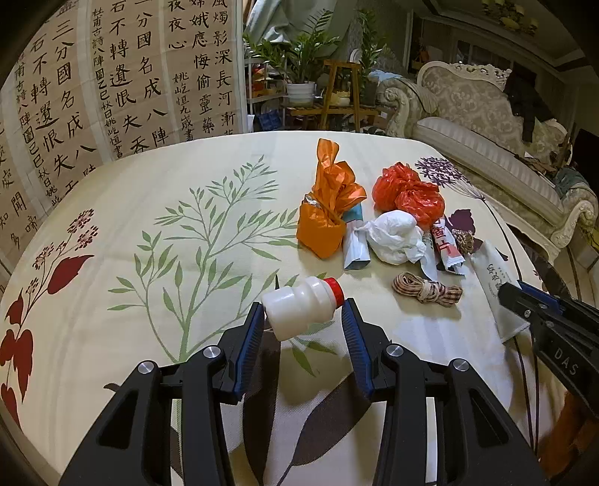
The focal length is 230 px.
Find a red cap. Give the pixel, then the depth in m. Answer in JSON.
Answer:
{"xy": [335, 292], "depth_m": 0.115}

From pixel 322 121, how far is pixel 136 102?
0.91m

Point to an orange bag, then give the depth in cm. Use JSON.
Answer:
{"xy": [328, 209], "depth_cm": 17.1}

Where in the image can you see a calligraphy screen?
(94, 94)

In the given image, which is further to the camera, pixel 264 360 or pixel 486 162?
pixel 486 162

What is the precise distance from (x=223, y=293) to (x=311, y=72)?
138.0cm

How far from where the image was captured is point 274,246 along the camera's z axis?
7.40 inches

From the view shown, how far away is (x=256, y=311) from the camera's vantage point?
10.7 centimetres

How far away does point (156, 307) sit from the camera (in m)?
0.14

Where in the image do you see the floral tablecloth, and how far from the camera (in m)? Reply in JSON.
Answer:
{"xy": [150, 224], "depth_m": 0.206}

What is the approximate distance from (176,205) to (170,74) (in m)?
0.76

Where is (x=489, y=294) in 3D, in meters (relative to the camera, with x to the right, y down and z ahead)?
(0.166, 0.038, 0.150)

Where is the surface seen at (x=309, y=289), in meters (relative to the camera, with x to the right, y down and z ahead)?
(0.003, 0.019, 0.112)

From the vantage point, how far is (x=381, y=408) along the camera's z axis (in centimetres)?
10.5

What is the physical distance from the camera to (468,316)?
0.464ft

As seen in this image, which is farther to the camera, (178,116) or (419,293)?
(178,116)

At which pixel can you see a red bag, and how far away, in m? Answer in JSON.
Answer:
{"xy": [408, 194], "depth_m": 0.182}

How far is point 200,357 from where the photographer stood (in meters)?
0.07

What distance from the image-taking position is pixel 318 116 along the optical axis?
3.618 feet

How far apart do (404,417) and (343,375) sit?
3.15 inches

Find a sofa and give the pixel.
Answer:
(487,131)

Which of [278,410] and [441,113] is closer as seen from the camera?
[278,410]

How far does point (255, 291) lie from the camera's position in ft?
0.52
